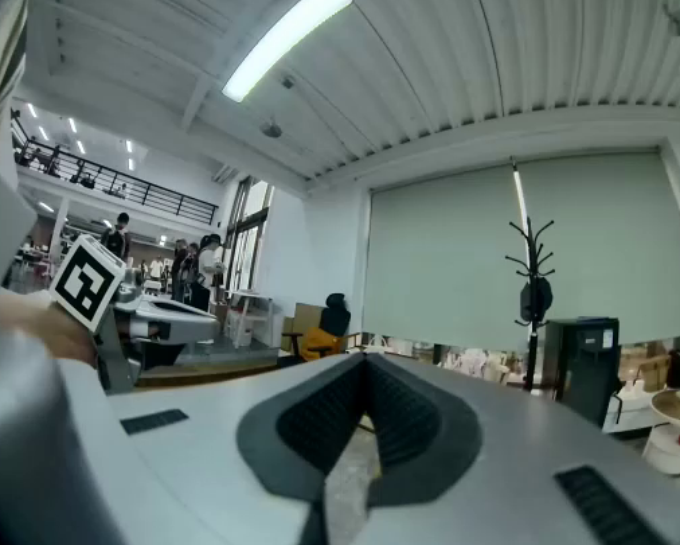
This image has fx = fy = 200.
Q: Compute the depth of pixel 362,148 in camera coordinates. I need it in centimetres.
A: 228.0 centimetres
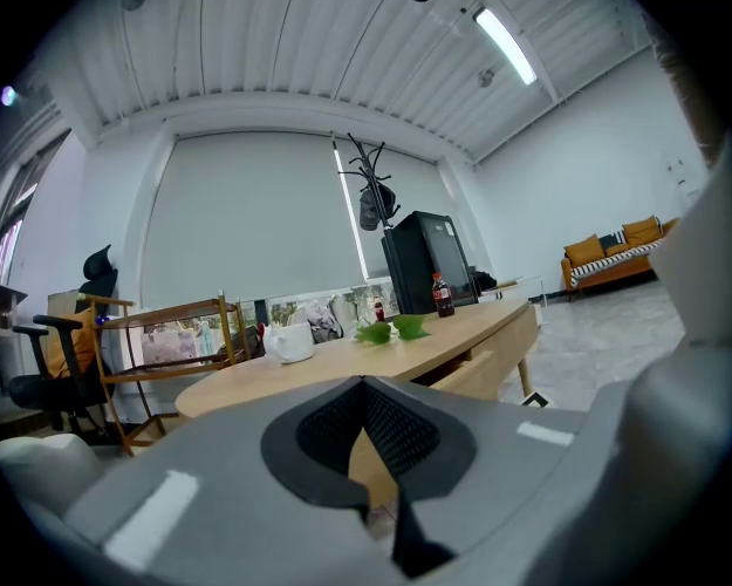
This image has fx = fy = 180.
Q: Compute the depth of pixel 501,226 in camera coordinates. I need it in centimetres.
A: 265.9 centimetres
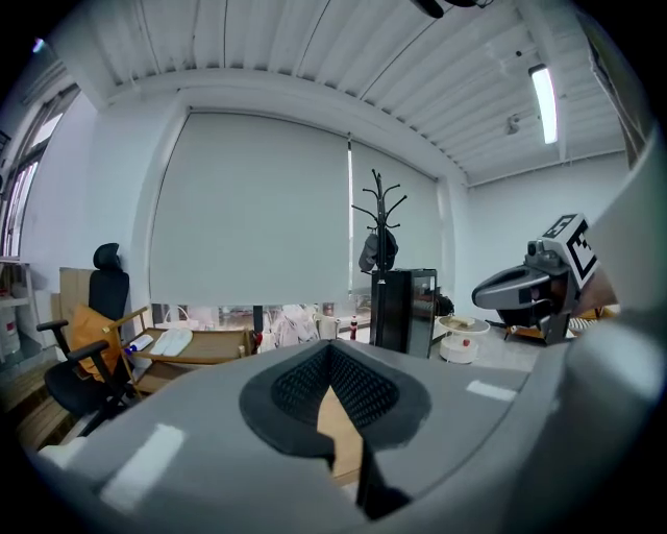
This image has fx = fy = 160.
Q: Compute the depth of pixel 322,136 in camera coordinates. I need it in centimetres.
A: 143.8 centimetres
